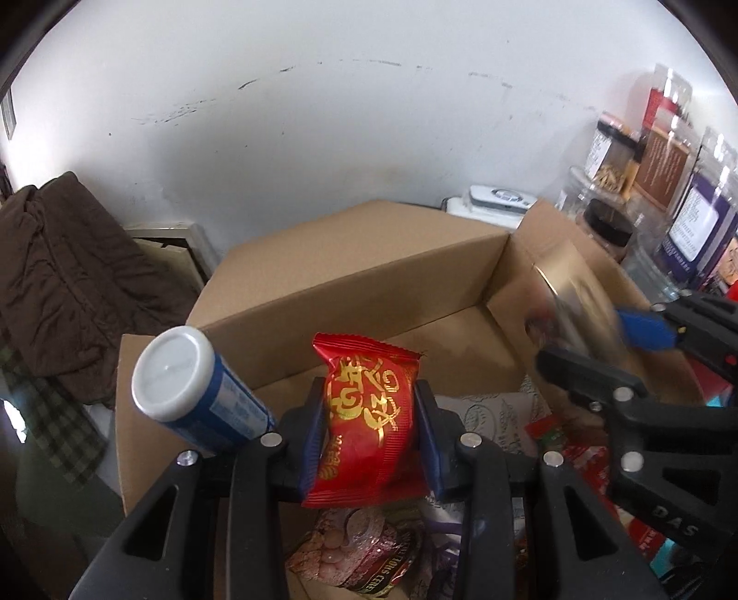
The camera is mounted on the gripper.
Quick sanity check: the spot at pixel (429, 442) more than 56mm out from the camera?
Yes
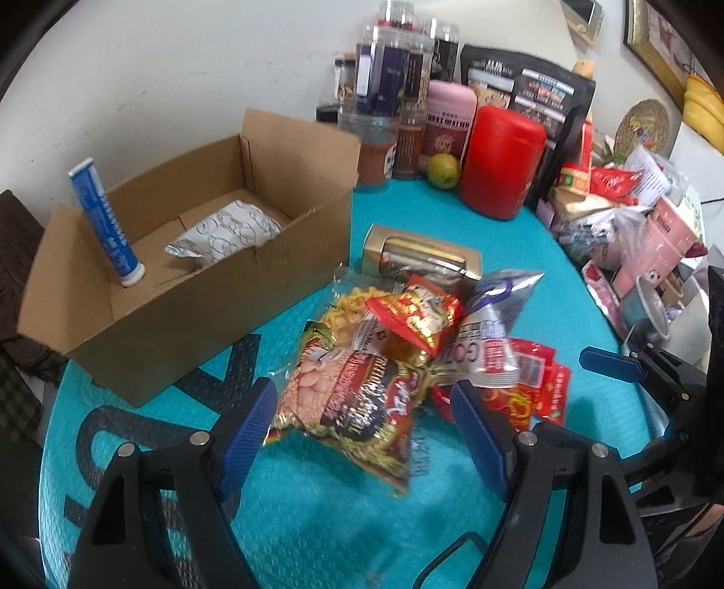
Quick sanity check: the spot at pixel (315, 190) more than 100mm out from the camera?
Yes
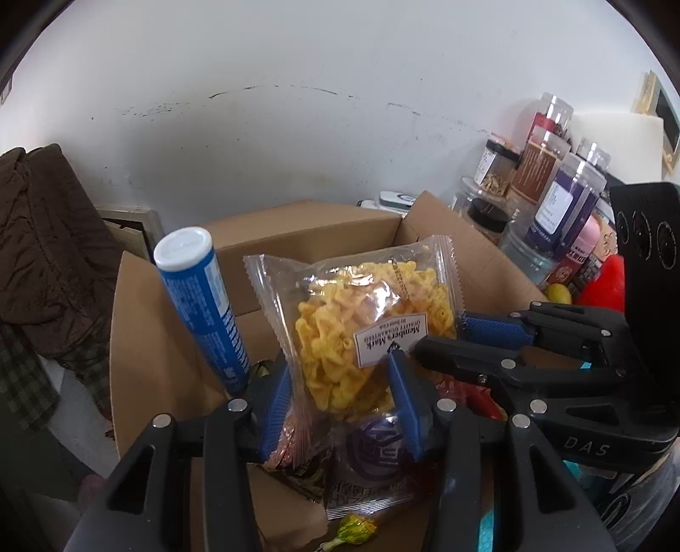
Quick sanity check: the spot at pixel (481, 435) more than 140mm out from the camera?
No
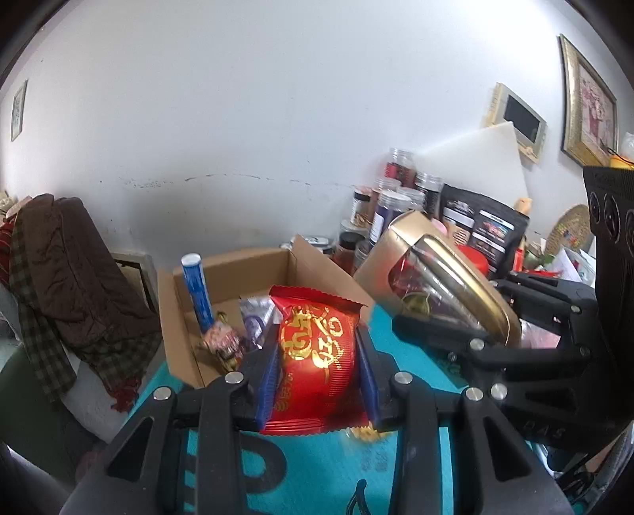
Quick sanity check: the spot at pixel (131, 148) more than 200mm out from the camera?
Yes
